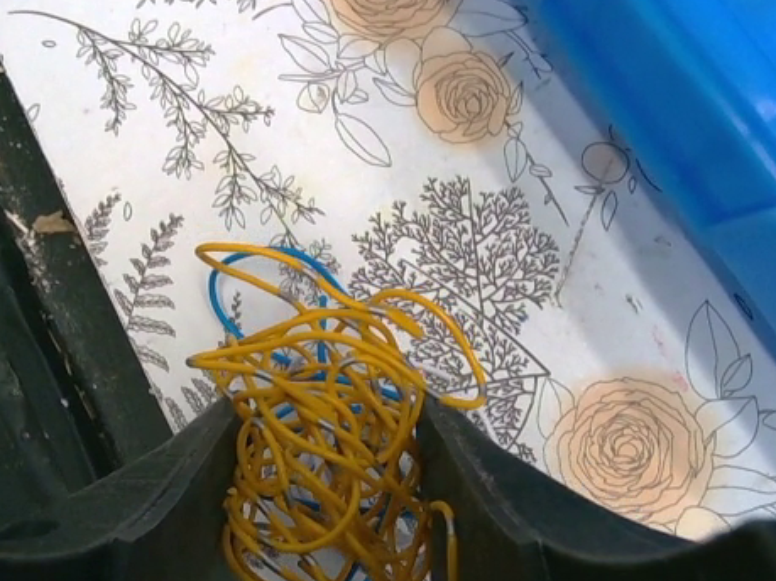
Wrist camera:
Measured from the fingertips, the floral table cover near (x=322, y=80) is 9.7 cm away.
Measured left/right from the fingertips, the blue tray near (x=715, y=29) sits 7.3 cm to the right.
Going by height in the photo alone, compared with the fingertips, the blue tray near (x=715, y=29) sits higher.
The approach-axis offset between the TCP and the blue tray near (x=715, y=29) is 4.2 cm.
